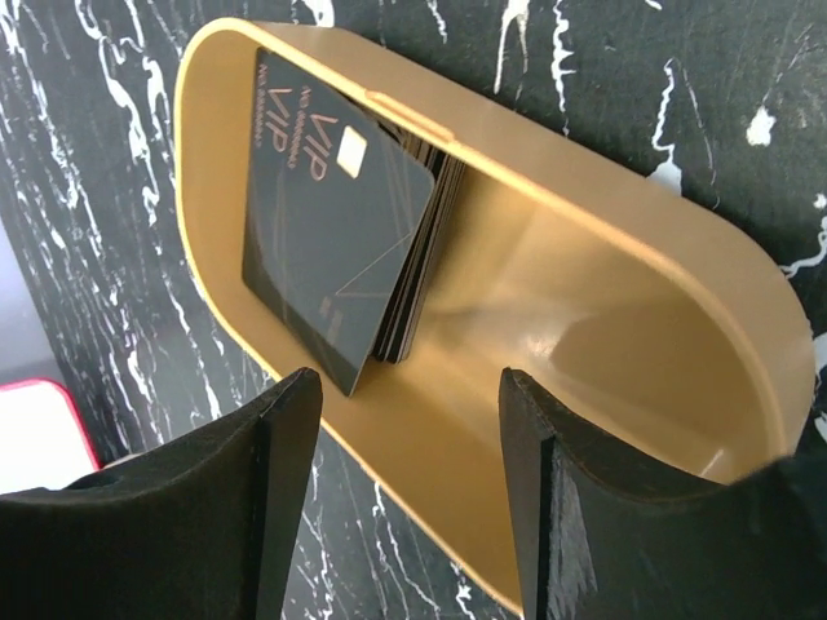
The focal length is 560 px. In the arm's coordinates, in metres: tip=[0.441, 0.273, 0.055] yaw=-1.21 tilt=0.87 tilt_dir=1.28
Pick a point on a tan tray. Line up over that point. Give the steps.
Tan tray: pixel (604, 289)
Spot straight below the gripper: (493, 337)
Offset right in the image ≈ 0.035 m
Offset up in the image ≈ 0.024 m
Image right, in the arm's axes = (cos(yaw), sin(yaw)) = (cos(-1.21), sin(-1.21)) = (0.353, -0.936)
Image up, in the arm's axes = (-sin(yaw), cos(yaw)) = (0.936, 0.353)
Move = offset right × image right + offset up × image up = 0.035 × (0.353, -0.936) + 0.024 × (0.936, 0.353) = (0.035, -0.024) m
Goal = tip + move = (0.441, 0.273) + (0.035, -0.024) = (0.476, 0.249) m
Distance to move = √(0.035² + (-0.024)²) = 0.042 m
Lined up already (within 0.02 m)? 0.042 ≥ 0.02, so no
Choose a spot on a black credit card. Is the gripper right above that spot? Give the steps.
Black credit card: pixel (340, 190)
Spot straight below the gripper: (493, 337)
Offset right in the image ≈ -0.030 m
Offset up in the image ≈ 0.046 m
Image right, in the arm's axes = (cos(yaw), sin(yaw)) = (cos(-1.21), sin(-1.21)) = (0.353, -0.936)
Image up, in the arm's axes = (-sin(yaw), cos(yaw)) = (0.936, 0.353)
Move = offset right × image right + offset up × image up = -0.030 × (0.353, -0.936) + 0.046 × (0.936, 0.353) = (0.032, 0.044) m
Goal = tip + move = (0.441, 0.273) + (0.032, 0.044) = (0.473, 0.317) m
Distance to move = √(0.032² + 0.044²) = 0.054 m
Lined up (within 0.02 m)? 0.054 ≥ 0.02, so no
